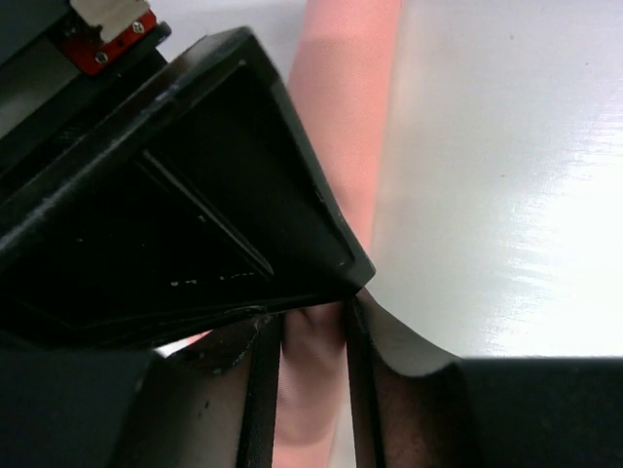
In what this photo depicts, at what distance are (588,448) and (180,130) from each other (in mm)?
63

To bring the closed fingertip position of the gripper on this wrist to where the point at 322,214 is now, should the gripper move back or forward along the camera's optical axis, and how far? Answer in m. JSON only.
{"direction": "back", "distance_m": 0.059}

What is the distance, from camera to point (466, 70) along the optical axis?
13.3 cm

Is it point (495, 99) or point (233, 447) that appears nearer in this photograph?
point (233, 447)

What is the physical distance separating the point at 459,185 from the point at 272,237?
81 mm

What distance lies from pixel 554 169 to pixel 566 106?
0.02m

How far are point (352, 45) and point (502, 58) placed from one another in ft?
0.17

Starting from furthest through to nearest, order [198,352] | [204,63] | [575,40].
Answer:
[575,40], [198,352], [204,63]

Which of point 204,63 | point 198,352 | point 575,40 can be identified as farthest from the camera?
point 575,40

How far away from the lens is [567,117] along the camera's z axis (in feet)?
0.40

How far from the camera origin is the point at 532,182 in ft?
0.42

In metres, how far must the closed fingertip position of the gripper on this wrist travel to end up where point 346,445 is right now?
0.07

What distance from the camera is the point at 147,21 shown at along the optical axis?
8.1 centimetres

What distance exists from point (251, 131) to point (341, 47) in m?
0.08

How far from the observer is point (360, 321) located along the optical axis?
100 millimetres

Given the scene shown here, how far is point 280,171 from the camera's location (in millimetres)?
76

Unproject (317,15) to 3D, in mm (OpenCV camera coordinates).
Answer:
(0, -79, 135)

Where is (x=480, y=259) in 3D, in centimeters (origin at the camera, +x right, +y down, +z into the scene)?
(5.8, 0.8, 13.4)

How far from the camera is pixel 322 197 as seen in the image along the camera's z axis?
0.280ft

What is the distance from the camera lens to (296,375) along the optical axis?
144 millimetres

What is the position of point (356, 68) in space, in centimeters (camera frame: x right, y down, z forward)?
(1.3, -5.5, 12.6)

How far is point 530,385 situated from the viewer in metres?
0.03

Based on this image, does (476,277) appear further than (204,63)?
Yes

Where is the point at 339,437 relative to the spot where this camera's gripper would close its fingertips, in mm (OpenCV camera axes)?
(11, 65, 8)

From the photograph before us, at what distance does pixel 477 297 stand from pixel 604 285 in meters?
0.04

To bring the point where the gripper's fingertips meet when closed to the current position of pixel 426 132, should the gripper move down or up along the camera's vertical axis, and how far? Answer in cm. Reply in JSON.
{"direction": "up", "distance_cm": 5.6}

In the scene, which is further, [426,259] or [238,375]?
[426,259]
